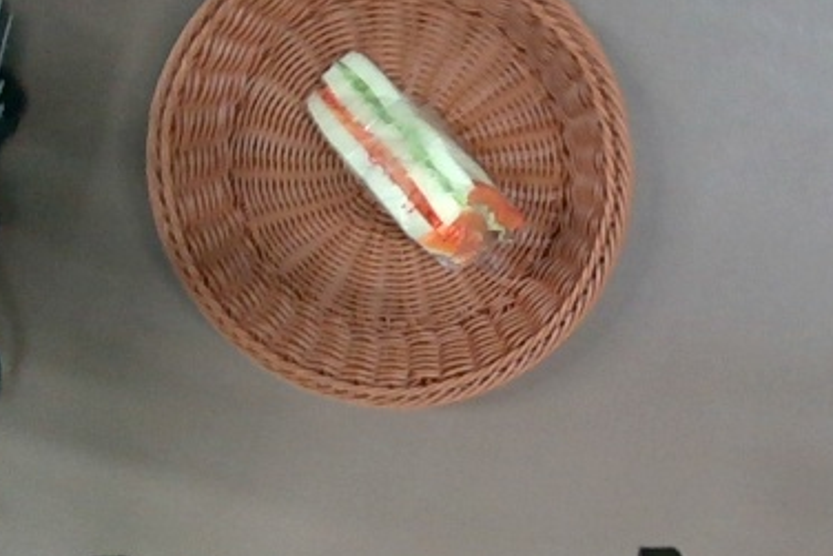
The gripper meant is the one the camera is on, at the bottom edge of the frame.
Depth-wise, along the approach, the sandwich lies in front of the fingers by 13 inches.
The basket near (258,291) sits 17 inches from the gripper's fingertips.
Horizontally, the sandwich is offset from the gripper to the left.
